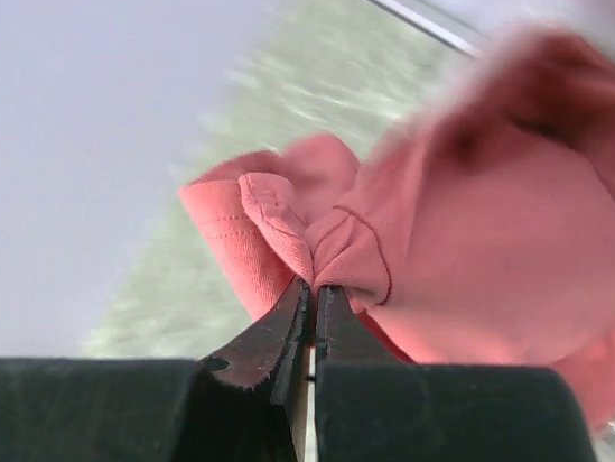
Input: Work out which of the surface at (64, 36) and the surface at (120, 240) is closer to the camera. Tell me briefly.
Output: The surface at (64, 36) is closer to the camera.
Input: how far past the surface at (195, 416) is the surface at (189, 85), depth-wise
A rough figure will do. Tell me briefly.
Output: 22 inches more distance.
Input: depth from camera for the surface at (291, 257)
A rough figure will do. Tell me briefly.
Output: Around 5 inches.
Input: farther from camera: the surface at (223, 211) than the surface at (344, 139)? Return a boolean.
Output: false
